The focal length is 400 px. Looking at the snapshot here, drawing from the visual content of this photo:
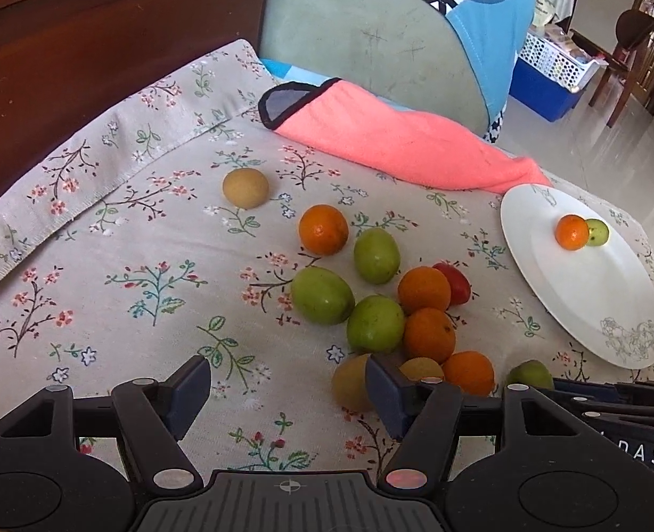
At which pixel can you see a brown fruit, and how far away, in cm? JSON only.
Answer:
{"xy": [348, 384], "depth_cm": 17.8}

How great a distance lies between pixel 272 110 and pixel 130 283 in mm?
233

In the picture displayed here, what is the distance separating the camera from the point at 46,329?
0.17m

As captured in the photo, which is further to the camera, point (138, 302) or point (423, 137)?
point (423, 137)

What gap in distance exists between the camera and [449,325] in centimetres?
20.3

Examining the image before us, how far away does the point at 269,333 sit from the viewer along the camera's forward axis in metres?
0.21

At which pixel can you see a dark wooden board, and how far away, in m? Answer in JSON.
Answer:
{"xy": [51, 48], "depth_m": 0.189}

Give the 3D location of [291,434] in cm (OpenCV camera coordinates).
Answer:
(-1.5, 7.8, 17.4)

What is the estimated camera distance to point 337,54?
450 millimetres

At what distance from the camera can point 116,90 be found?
0.880 ft

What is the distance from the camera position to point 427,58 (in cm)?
41.3

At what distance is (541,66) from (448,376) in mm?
1769

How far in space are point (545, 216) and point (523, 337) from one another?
6.06 inches

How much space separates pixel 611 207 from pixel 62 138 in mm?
595

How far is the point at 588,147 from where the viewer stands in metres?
1.49

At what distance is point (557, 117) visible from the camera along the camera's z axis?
1.53m

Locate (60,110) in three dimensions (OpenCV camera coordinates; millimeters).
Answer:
(-189, -113, 224)

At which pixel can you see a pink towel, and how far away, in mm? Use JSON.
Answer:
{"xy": [398, 139], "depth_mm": 328}

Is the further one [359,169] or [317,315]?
[359,169]

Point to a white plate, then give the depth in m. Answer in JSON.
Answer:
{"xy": [584, 293], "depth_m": 0.282}

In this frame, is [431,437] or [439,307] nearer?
[431,437]
